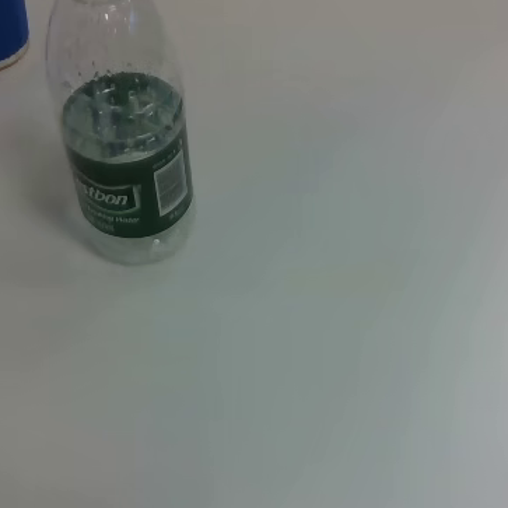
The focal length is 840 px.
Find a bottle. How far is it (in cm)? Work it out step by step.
Pixel: (114, 81)
Endpoints: (61, 126), (182, 98)
Size in pixels = √((182 − 61)² + (126 − 98)²) = 124 px
True size ≈ 5.6 cm
Distance from the camera = focal length × true size / size in pixels = 840 × 5.6 / 124 = 37.9 cm
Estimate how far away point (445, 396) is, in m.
0.405
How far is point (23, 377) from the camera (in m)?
0.406
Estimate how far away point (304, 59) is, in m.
0.558
